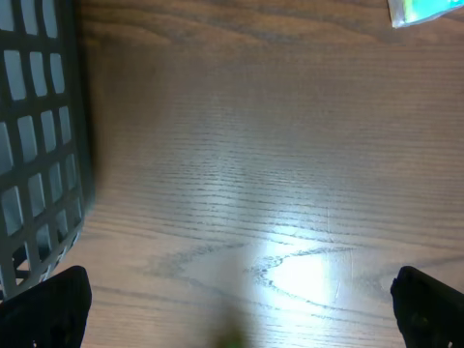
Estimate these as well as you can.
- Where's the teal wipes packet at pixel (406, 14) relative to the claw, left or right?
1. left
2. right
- 2
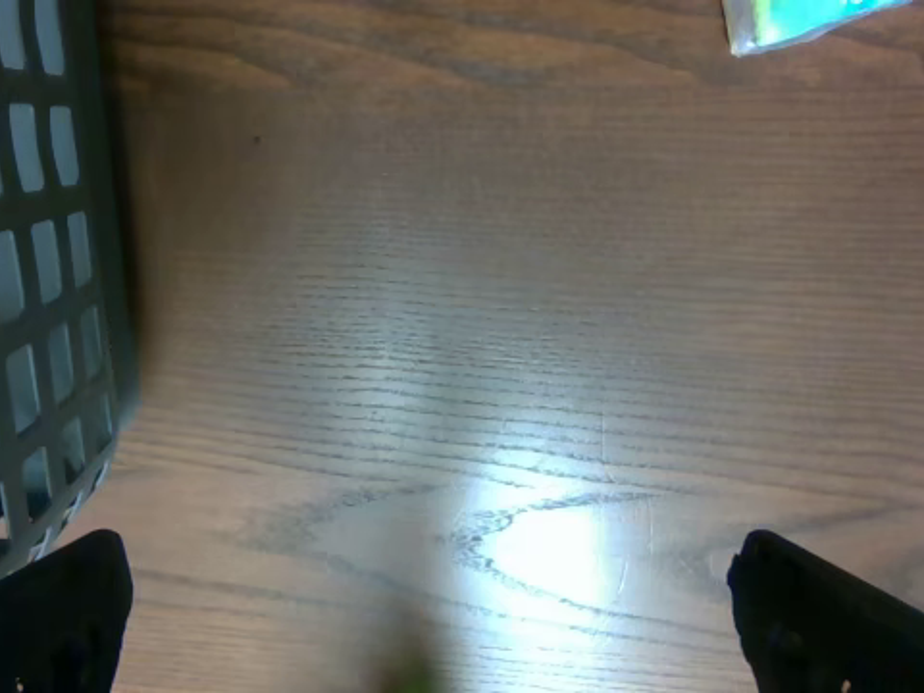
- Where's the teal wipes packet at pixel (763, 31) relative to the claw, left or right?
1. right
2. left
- 1
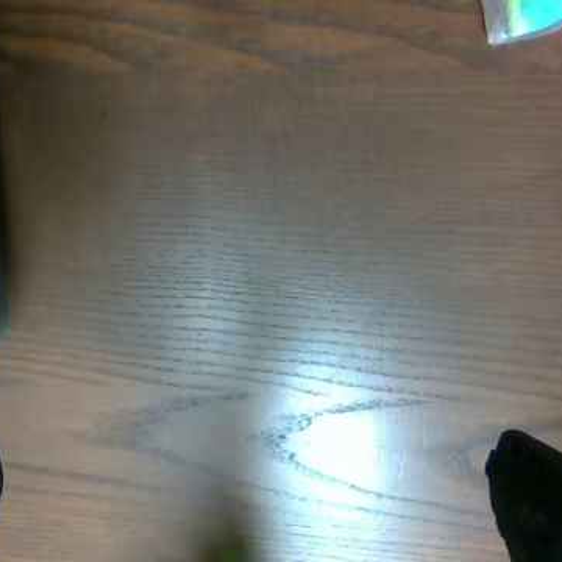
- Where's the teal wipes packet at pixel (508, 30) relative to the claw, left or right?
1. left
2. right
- 2
